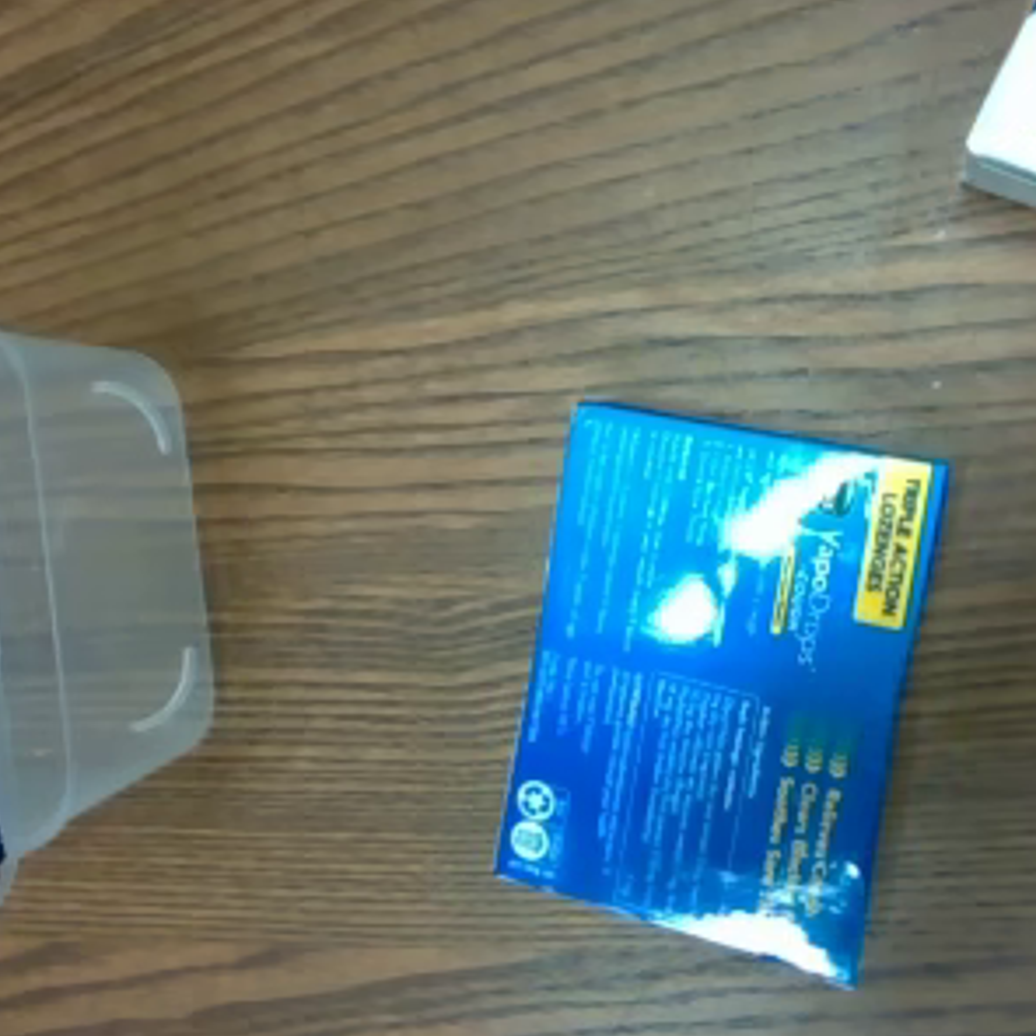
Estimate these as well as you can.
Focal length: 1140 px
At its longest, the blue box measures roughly 0.109 m.
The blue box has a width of 0.078 m.
